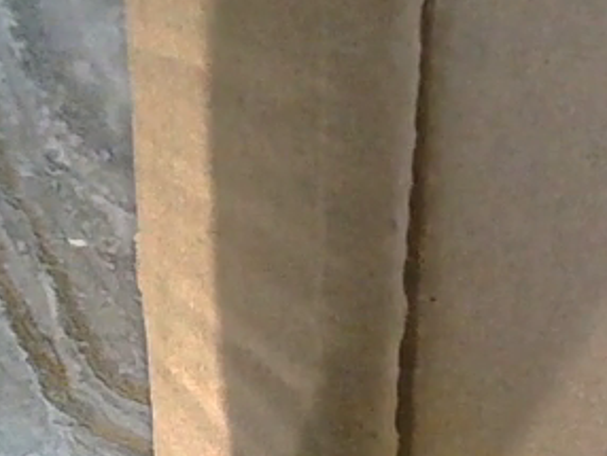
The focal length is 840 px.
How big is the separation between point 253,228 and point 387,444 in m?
0.025

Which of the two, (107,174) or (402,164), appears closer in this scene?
(402,164)

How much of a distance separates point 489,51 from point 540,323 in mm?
27

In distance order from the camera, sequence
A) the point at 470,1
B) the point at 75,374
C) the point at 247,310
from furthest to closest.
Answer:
the point at 75,374
the point at 247,310
the point at 470,1

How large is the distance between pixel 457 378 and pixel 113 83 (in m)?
0.057

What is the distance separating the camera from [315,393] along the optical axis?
0.080 m

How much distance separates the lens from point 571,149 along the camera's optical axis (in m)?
0.074

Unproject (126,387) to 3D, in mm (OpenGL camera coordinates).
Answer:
(-24, -22, -117)

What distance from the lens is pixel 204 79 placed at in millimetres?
89

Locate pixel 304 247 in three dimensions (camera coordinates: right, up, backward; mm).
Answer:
(0, -2, -77)

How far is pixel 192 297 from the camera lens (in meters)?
0.100

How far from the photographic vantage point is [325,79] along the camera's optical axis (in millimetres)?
70

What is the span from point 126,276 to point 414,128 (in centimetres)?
5.8

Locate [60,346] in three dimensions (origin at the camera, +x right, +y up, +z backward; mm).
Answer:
(-31, -16, -111)

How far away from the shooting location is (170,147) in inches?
3.89

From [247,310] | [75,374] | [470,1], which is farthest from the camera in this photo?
[75,374]

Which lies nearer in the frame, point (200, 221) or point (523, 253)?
point (523, 253)

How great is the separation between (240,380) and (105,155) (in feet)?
0.113

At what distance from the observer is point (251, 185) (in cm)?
8.4

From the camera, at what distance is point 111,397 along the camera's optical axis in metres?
0.116

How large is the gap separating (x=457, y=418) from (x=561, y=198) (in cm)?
2.3

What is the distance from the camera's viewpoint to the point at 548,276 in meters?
0.077
